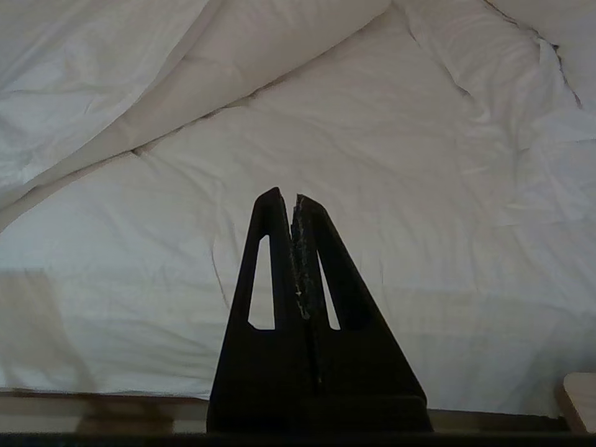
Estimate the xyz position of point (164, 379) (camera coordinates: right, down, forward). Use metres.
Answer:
(-0.157, 0.182, 0.456)

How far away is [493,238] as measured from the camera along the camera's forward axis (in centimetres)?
43.8

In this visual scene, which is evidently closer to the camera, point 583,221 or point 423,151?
point 583,221

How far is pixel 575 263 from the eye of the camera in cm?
44.1

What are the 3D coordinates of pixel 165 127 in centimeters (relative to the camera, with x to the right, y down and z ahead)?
(-17.6, -12.6, 51.3)

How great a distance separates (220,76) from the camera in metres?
0.551

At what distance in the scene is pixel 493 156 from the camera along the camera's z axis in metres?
0.506

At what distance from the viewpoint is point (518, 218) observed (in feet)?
1.483

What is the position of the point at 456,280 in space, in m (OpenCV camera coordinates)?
(0.157, 0.057, 0.417)

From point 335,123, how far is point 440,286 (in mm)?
273

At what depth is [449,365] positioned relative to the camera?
0.430 meters

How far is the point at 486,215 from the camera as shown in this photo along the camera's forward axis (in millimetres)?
451

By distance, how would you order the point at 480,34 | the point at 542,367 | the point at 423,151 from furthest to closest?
the point at 480,34, the point at 423,151, the point at 542,367

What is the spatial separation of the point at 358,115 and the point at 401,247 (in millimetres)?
250

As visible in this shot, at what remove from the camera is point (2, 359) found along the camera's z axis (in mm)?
421

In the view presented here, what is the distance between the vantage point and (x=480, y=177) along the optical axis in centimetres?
48.5

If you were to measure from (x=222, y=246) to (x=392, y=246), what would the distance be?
0.174 meters

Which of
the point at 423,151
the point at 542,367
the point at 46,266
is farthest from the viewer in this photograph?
the point at 423,151

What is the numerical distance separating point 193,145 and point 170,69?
99 millimetres

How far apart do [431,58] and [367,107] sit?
0.720 feet

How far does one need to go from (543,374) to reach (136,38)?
602 mm

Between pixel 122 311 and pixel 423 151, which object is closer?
pixel 122 311

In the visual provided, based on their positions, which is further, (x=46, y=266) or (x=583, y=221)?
(x=583, y=221)
